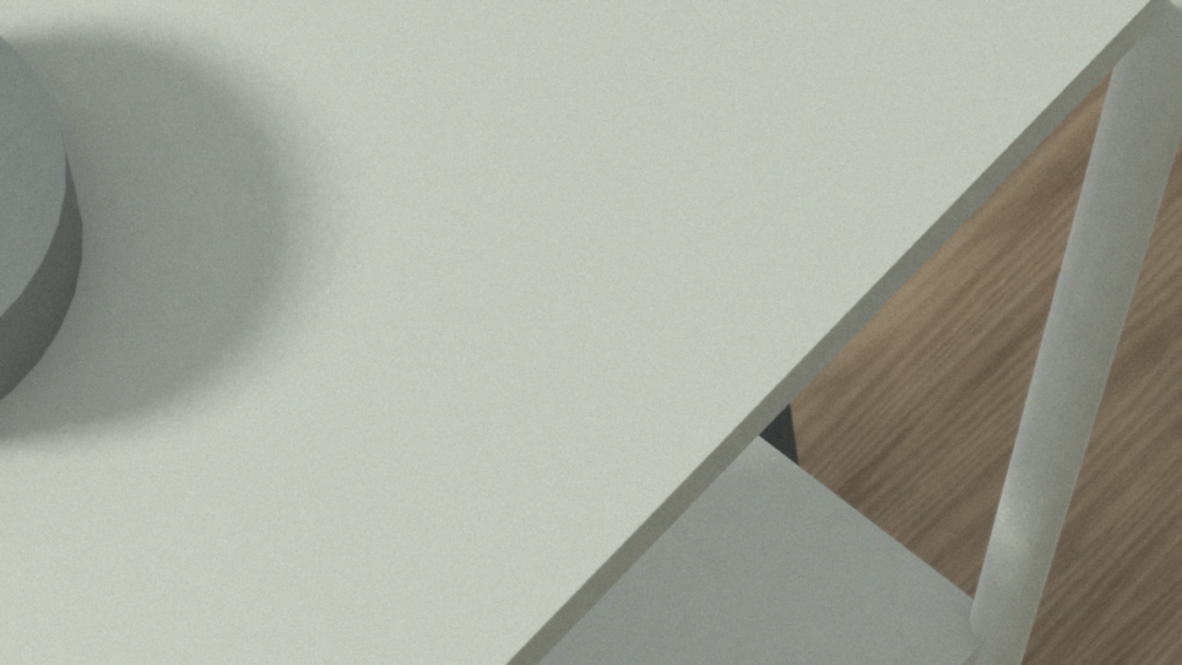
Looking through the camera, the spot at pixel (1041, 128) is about 0.502 metres away.
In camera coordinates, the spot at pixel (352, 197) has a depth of 0.488 metres.
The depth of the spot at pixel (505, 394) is 0.472 metres.
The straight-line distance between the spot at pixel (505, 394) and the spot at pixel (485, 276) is 0.020 metres.
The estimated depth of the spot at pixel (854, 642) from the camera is 0.720 metres.
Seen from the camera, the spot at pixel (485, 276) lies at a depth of 0.481 metres.
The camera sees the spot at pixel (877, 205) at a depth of 0.488 metres.
